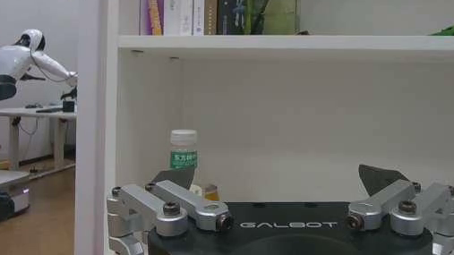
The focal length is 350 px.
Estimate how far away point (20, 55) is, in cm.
265.9
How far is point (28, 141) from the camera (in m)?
3.960
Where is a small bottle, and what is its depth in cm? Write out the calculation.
Pixel: (183, 139)
Endpoints: (171, 149), (196, 149)
Span in pixels = 196 - 171 = 25 px
Actual span ≈ 3.7 cm
Distance from the camera = focal length * actual span / span in pixels = 350 * 3.7 / 25 = 51.8 cm
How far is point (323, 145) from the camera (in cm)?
69.7
